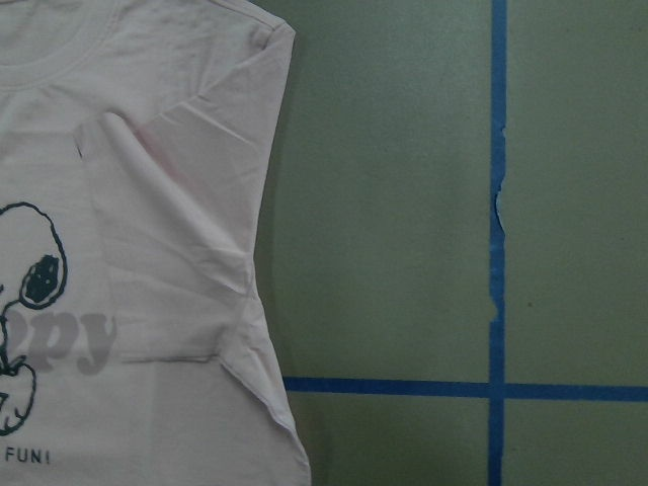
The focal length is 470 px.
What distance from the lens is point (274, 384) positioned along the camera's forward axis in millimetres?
314

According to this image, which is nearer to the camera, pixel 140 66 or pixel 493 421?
pixel 493 421

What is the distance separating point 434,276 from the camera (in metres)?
0.32

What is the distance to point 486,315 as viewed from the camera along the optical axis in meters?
0.31

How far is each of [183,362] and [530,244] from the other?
0.823ft

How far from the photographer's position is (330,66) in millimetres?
332

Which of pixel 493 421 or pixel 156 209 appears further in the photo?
pixel 156 209

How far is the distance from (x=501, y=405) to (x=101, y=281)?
0.29 m

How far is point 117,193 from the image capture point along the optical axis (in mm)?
341

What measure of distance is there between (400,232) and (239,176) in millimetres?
120

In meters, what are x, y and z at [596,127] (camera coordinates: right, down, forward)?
(0.182, -0.077, 0.314)

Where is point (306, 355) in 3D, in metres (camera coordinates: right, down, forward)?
(-0.013, 0.079, 0.322)

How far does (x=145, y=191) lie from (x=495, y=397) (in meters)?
0.28

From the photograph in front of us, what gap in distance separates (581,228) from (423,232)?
0.10 metres

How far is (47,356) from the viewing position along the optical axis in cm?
33.5

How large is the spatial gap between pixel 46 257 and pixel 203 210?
12.2 centimetres

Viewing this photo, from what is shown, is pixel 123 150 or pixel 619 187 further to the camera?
pixel 123 150

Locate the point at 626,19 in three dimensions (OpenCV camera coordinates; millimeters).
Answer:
(204, -151, 316)

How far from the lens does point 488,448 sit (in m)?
0.31

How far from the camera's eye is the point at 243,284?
326 millimetres

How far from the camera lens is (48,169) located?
34.7cm
